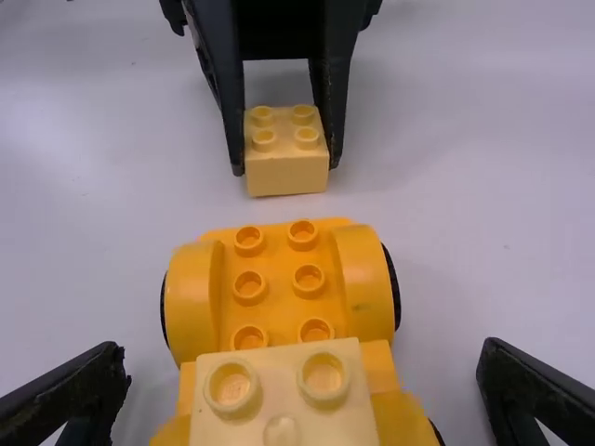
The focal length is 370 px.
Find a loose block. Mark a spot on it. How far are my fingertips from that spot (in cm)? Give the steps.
Where the fingertips would meet: at (301, 360), depth ≈ 9.5 cm
Loose block: at (285, 175), depth ≈ 14.3 cm
Ahead = object depth − fingertip depth = 14.3 − 9.5 = 4.8 cm
Right of the fingertips ≈ -0.6 cm
Down from the fingertips ≈ -5.5 cm
Total distance = √(ahead² + right² + down²) = √(4.8² + (-0.6)² + (-5.5)²) = 7.3 cm
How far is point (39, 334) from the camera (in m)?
0.12
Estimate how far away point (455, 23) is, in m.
0.25
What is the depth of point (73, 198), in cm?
16.4
